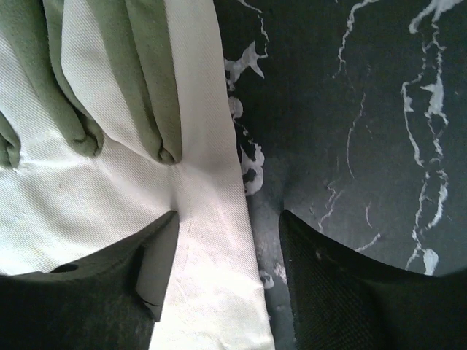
The straight-line distance between the gripper tips and the fabric seen at (75, 203) is 7.5 centimetres.
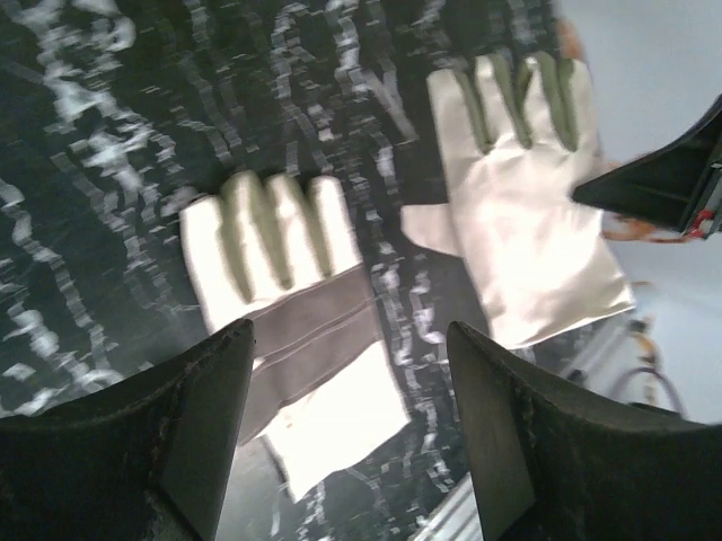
The straight-line distance between the gripper tips and the glove seen at (547, 276) is 28.2 centimetres.
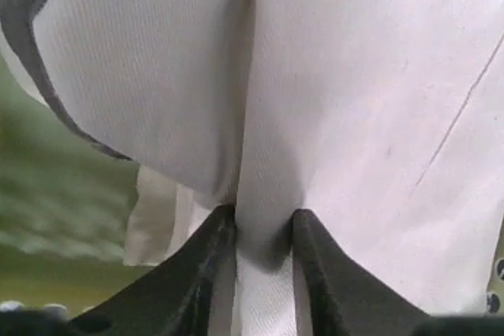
The straight-line distance between the gripper tips and the basket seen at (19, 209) is 11.1 centimetres.
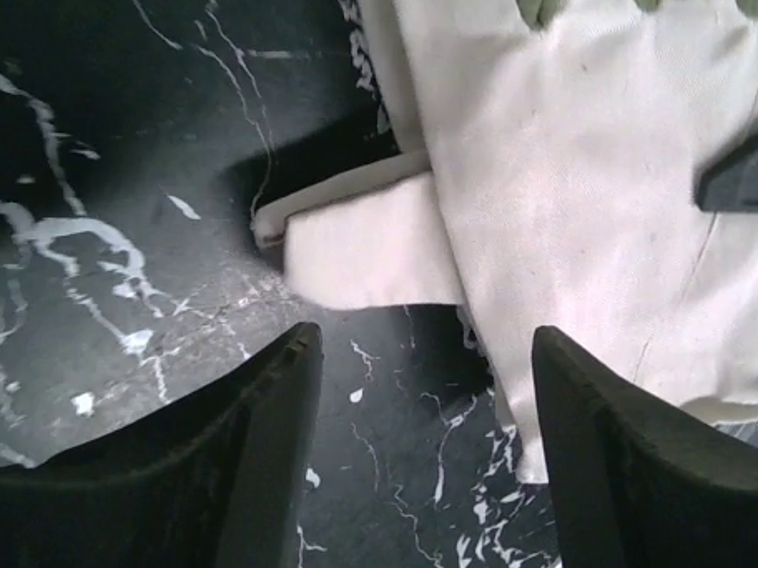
The straight-line distance between the gripper tips and the glove seen at (610, 14) is 11.1 centimetres.
